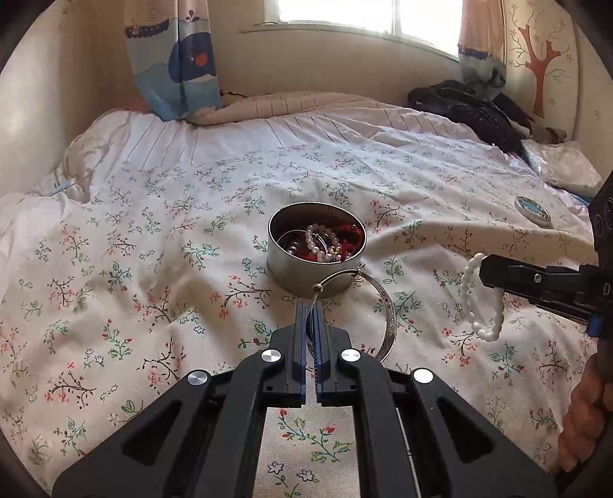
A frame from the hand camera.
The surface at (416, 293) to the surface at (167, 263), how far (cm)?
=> 27.2
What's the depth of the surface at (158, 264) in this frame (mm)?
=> 249
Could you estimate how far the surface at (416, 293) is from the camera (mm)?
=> 215
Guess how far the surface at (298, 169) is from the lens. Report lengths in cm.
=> 42.4
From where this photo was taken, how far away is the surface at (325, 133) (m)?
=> 0.622
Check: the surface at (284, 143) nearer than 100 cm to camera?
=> Yes.
